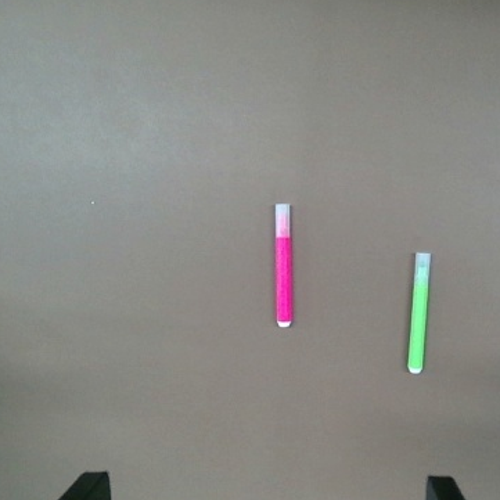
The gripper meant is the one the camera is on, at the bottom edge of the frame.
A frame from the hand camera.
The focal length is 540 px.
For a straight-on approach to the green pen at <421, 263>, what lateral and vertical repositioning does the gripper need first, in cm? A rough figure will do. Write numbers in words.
Right fourteen centimetres / up four centimetres
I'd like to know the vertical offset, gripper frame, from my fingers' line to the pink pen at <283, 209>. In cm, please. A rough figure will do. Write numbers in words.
Up ten centimetres
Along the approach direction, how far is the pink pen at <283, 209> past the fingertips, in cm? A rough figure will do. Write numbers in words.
Forty-three centimetres
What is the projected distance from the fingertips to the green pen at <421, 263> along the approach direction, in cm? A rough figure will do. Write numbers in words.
Forty-two centimetres
